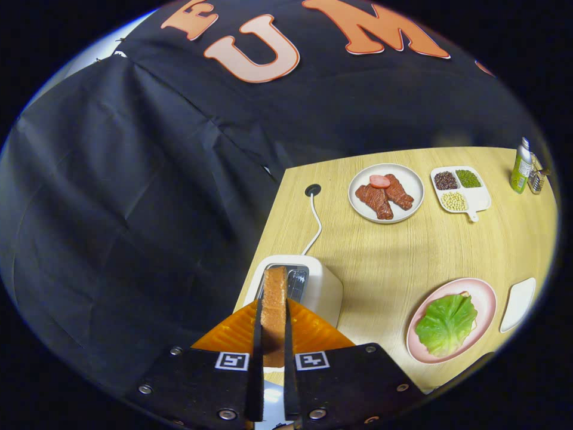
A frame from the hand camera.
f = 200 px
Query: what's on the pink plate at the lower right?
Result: it's a green leafy vegetable that looks like lettuce.
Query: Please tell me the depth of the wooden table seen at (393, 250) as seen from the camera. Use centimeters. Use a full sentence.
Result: From the lens, the wooden table seen at (393, 250) is about 37.7 centimeters away.
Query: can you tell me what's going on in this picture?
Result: a gripper is holding a piece of bread over a white toaster on a light wood table set with plates of food, with a black backdrop and orange letters behind.
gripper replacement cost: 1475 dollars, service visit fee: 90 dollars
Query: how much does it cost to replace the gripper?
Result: replacing the gripper costs 1475 dollars.
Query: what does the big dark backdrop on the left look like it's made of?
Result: it looks like black fabric, with visible creases and folds.
